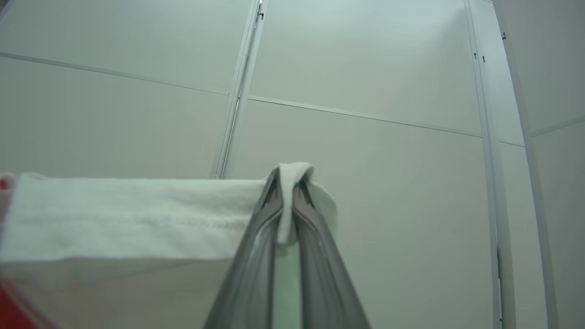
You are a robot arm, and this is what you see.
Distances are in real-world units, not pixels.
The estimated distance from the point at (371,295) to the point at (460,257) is 362 mm.
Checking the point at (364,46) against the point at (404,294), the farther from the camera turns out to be the point at (364,46).
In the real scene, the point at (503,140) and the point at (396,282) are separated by 767 mm, point to point.
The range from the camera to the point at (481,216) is 840 mm.
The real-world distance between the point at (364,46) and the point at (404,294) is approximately 1013 mm.
